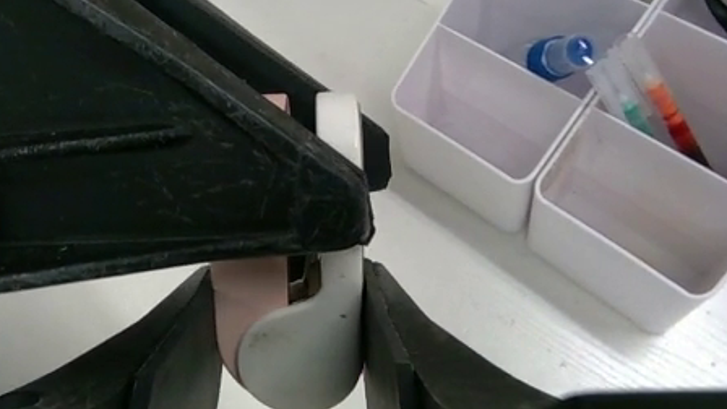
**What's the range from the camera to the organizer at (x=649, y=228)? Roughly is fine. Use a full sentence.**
Seen from the camera, the organizer at (x=649, y=228) lies at a depth of 35 cm.

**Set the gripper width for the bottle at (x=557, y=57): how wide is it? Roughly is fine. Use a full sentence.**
In reality, the bottle at (x=557, y=57) is 2 cm wide.

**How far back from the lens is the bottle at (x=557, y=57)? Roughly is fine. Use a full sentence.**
The camera sees the bottle at (x=557, y=57) at a depth of 31 cm.

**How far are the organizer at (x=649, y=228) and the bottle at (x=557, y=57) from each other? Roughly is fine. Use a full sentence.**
Measured point to point, the organizer at (x=649, y=228) and the bottle at (x=557, y=57) are 12 cm apart.

